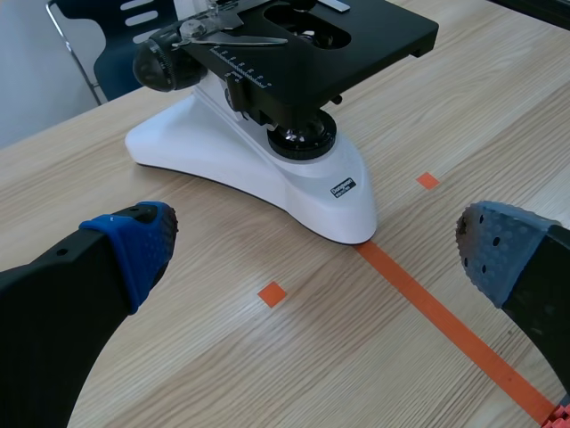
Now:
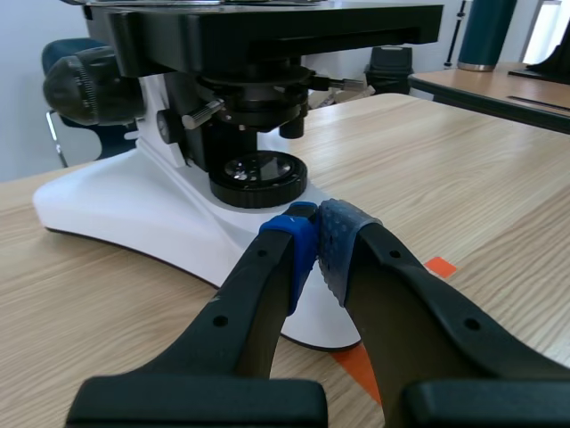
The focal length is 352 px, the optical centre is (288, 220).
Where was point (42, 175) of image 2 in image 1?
[103, 107]
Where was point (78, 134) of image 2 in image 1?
[82, 27]
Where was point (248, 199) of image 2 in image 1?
[298, 155]
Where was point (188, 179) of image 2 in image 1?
[249, 133]
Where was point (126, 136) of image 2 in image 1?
[129, 25]
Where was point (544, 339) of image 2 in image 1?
hidden
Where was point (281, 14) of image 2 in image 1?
[333, 84]
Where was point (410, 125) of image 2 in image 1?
hidden
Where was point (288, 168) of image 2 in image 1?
[323, 127]
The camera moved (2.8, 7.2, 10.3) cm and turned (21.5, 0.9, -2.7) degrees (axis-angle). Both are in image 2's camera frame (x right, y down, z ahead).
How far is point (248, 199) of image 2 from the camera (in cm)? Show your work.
Same point in image 1: (298, 155)
Lens distortion: small
With the camera's turn undone = (298, 155) rotated by (-21.5, -0.9, 2.7) degrees = (292, 289)
Parallax in y = 289 − 199 = 90 px
Pixels from centre = 289 − 220 = 69 px
Depth = (focal length × move down − pixels from centre × move ahead) ÷ parallax = (352 × 7.2 − 69 × 10.3) ÷ 90 = (2534.4 − 710.7) ÷ 90 = 1823.7 ÷ 90 = 20.3 cm
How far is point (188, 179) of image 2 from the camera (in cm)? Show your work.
Same point in image 1: (249, 133)
Lens distortion: small
With the camera's turn undone = (249, 133) rotated by (-21.5, -0.9, 2.7) degrees = (245, 265)
Parallax in y = 265 − 179 = 86 px
Pixels from centre = 265 − 220 = 45 px
Depth = (focal length × move down − pixels from centre × move ahead) ÷ parallax = (352 × 7.2 − 45 × 10.3) ÷ 86 = (2534.4 − 463.5) ÷ 86 = 2070.9 ÷ 86 = 24.1 cm
